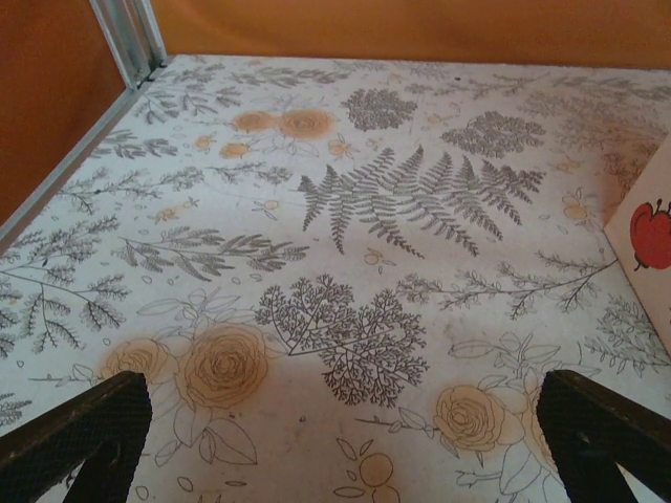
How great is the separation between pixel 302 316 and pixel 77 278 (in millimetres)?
124

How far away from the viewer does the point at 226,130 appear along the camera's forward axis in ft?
1.002

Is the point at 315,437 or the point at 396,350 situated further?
the point at 396,350

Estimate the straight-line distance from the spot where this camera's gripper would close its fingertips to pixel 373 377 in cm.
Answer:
8.4

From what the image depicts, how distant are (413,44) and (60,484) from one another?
42.8 cm

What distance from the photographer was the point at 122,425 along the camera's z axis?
8.5 cm

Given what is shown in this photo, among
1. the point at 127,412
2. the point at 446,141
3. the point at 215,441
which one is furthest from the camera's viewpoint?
the point at 446,141

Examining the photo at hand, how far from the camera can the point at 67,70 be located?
1.173 ft

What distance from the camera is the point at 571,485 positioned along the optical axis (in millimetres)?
83

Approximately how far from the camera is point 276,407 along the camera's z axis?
16.8 cm

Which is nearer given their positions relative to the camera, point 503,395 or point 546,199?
point 503,395

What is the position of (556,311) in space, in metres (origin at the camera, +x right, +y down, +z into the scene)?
(0.105, 0.029, 0.194)

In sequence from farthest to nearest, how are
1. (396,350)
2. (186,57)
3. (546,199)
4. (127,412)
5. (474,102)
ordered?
(186,57)
(474,102)
(546,199)
(396,350)
(127,412)

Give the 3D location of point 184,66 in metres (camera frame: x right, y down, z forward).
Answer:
(-0.141, -0.171, 0.377)

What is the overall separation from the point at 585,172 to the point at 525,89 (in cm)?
10.9

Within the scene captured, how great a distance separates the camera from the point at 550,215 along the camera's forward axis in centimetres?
23.7

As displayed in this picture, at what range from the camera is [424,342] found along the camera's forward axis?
0.610 ft

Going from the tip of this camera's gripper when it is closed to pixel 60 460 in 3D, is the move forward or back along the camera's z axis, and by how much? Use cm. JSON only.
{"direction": "back", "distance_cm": 2.9}

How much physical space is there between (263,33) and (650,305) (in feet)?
1.318

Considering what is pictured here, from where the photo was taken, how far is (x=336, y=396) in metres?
0.171

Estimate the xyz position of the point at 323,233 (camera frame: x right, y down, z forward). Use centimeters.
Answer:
(-0.7, -1.0, 23.3)

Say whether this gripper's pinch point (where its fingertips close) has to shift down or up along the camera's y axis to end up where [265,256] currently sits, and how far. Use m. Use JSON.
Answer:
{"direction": "up", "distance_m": 0.030}

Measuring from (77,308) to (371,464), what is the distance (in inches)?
6.31

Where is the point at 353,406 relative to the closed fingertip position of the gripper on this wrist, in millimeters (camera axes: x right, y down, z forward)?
(6, 31, 72)

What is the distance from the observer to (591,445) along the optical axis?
0.078 meters

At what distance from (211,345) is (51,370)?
7.1 centimetres
